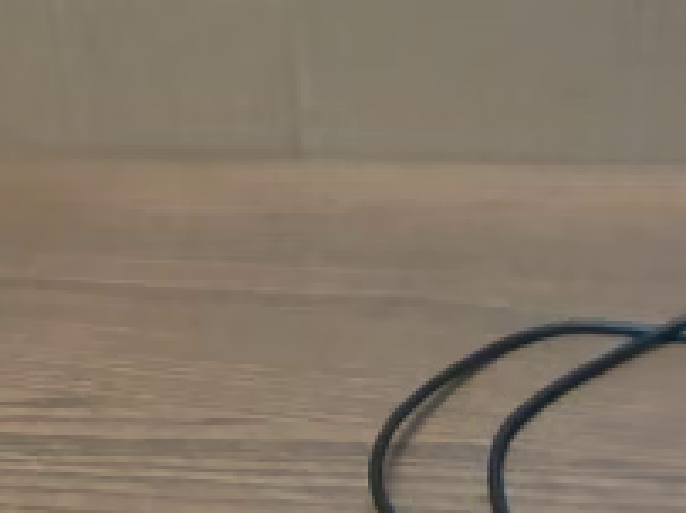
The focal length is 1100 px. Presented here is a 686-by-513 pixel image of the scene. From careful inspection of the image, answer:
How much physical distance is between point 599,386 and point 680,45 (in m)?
0.227

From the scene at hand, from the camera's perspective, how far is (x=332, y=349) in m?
0.470

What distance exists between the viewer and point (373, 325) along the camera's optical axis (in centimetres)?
48.6

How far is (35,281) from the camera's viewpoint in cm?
53.2

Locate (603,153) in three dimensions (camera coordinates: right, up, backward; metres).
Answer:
(0.135, 0.055, -0.622)

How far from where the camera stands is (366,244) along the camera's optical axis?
55.5 cm

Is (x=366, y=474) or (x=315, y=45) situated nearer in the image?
(x=366, y=474)

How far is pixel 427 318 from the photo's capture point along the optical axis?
49.0cm

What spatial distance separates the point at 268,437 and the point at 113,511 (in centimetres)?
6.8

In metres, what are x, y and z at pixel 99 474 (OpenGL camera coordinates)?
(-0.090, -0.081, -0.398)

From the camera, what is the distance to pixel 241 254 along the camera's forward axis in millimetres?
549

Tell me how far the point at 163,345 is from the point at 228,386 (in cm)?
4.4

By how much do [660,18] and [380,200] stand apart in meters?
0.164

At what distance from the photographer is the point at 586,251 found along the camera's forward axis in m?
0.538

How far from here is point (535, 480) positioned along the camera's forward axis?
0.394m

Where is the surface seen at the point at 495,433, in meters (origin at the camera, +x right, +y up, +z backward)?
(0.053, -0.065, -0.417)

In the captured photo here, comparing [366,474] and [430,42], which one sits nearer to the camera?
[366,474]

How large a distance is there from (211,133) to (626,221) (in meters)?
0.241

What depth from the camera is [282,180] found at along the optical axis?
0.626 metres

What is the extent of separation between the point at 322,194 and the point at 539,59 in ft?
0.435
